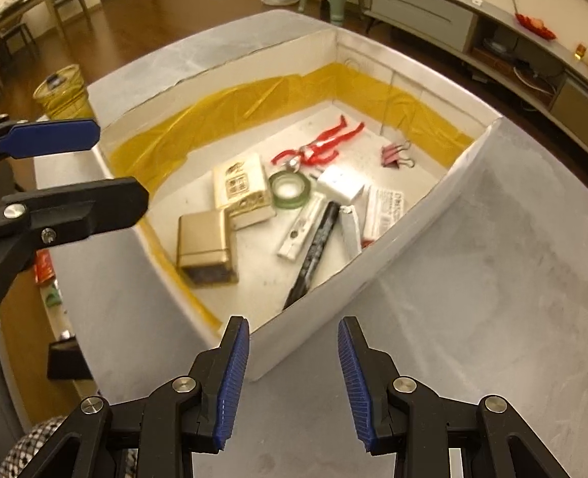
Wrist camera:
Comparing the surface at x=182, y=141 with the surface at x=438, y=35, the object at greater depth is the surface at x=438, y=35.
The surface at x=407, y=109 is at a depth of twelve inches.
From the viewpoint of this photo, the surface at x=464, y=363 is nine inches away.
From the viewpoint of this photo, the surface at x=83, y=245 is twelve inches away.
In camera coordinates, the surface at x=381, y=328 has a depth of ten inches.
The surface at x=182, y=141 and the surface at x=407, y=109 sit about ten inches from each other.
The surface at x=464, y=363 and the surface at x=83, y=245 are sixteen inches apart.
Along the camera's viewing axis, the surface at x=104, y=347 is ten inches out.
